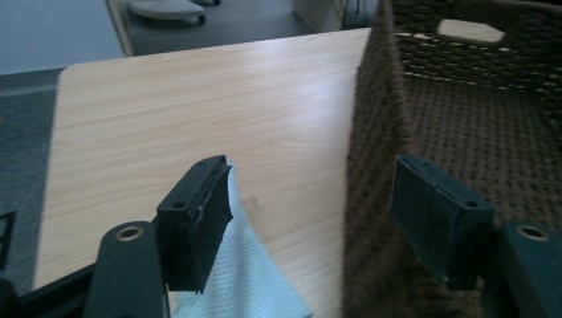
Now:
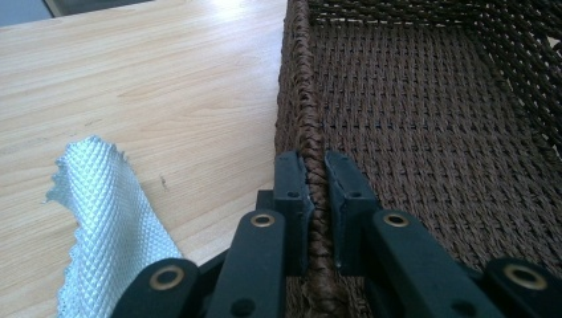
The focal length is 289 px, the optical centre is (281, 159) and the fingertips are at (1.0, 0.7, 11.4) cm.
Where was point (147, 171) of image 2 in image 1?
[240, 190]
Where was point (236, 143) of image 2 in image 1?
[315, 174]
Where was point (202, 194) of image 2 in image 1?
[288, 215]
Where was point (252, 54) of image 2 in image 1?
[322, 97]
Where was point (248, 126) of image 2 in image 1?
[324, 160]
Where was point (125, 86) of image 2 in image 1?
[217, 115]
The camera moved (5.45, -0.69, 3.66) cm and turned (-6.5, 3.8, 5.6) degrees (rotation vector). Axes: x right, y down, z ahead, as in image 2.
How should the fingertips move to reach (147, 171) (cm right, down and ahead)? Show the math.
Match in image 1: (240, 190)
Lens distortion: small
Without the rotation = (240, 190) rotated by (6.5, -3.8, -5.6) degrees = (222, 162)
Parallax in x = 222 − 147 = 75 px
Pixels from centre = 222 − 281 = -59 px
Depth = (focal length × move right − pixels from centre × move ahead) / parallax = (289 × 5.45 − (-59) × 3.66) / 75 = (1575.05 − (-215.94)) / 75 = 1790.99 / 75 = 23.9 cm
Right of the camera = (x − centre x) × depth / focal length = (147 − 281) × 23.9 / 289 = -11.1 cm
Down from the camera = (y − centre y) × depth / focal length = (171 − 159) × 23.9 / 289 = 1.0 cm
From the fingertips = (right, down, depth) − fingertips = (-11.1, 1.0, 23.9) − (1.0, 0.7, 11.4) = (-12.1, 0.3, 12.5) cm
Would closing now pinch that exact spot? no
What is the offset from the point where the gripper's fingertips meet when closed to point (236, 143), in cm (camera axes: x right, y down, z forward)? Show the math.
Match in image 1: (315, 174)
Lens distortion: small
Without the rotation = (315, 174) rotated by (6.5, -3.8, -5.6) degrees = (295, 139)
Parallax in x = 295 − 236 = 59 px
Pixels from centre = 295 − 281 = 14 px
Depth = (focal length × move right − pixels from centre × move ahead) / parallax = (289 × 5.45 − 14 × 3.66) / 59 = (1575.05 − 51.24) / 59 = 1523.81 / 59 = 25.8 cm
Right of the camera = (x − centre x) × depth / focal length = (236 − 281) × 25.8 / 289 = -4.0 cm
Down from the camera = (y − centre y) × depth / focal length = (143 − 159) × 25.8 / 289 = -1.4 cm
From the fingertips = (right, down, depth) − fingertips = (-4.0, -1.4, 25.8) − (1.0, 0.7, 11.4) = (-5.0, -2.1, 14.4) cm
Would closing now pinch that exact spot? no
